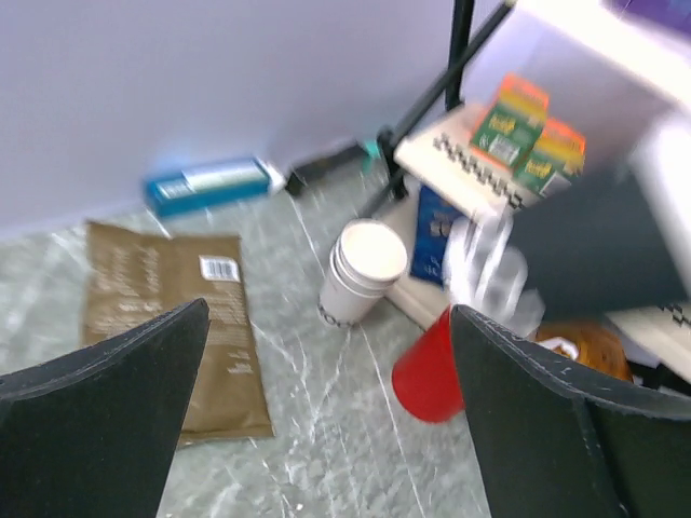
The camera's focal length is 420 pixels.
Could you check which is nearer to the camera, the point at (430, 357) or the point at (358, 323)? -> point at (430, 357)
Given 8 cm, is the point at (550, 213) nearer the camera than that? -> no
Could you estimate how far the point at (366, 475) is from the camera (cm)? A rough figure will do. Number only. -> 49
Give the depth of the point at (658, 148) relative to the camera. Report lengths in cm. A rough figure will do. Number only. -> 16
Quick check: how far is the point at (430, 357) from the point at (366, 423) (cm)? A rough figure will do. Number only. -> 12
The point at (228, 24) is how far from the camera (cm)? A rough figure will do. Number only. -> 50
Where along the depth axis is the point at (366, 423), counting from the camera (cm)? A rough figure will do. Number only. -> 53
